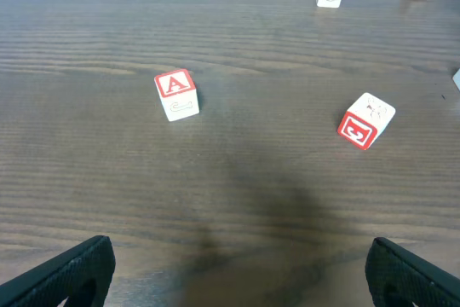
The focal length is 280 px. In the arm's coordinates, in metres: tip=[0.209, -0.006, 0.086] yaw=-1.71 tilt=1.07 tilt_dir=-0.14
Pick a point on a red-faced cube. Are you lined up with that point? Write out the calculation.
Red-faced cube: at (176, 88)
Spot straight below the gripper: (233, 295)
Gap right in the image ~ -0.052 m
Gap up in the image ~ 0.153 m
Image right, in the arm's axes = (cos(yaw), sin(yaw)) = (cos(-1.71), sin(-1.71)) = (-0.139, -0.990)
Image up, in the arm's axes = (-sin(yaw), cos(yaw)) = (0.990, -0.139)
Move = gap right * image right + gap up * image up = -0.052 * (-0.139, -0.990) + 0.153 * (0.990, -0.139) = (0.159, 0.030) m
New position = tip + move = (0.209, -0.006) + (0.159, 0.030) = (0.368, 0.024) m
Length of the move = sqrt(0.159**2 + 0.030**2) = 0.162 m
Lined up (within 0.02 m)? 0.162 >= 0.02, so no
